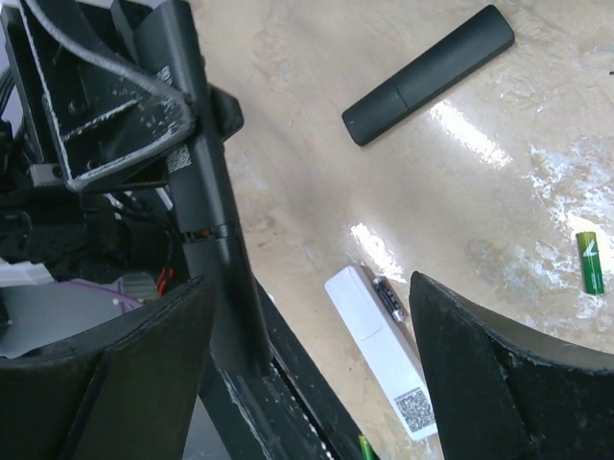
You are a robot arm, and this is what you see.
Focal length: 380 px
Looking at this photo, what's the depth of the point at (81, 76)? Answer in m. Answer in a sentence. From where the picture was taken, the point at (81, 76) is about 0.178 metres away.
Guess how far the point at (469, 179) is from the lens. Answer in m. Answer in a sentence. Relative to the camera, the point at (469, 179) sits at a depth of 0.307 metres.
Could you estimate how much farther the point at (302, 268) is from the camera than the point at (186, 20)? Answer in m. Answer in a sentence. Depth-wise, the point at (302, 268) exceeds the point at (186, 20) by 0.237 metres.
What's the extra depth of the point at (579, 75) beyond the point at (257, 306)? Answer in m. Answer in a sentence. The camera's distance to the point at (579, 75) is greater than its distance to the point at (257, 306) by 0.113 metres.
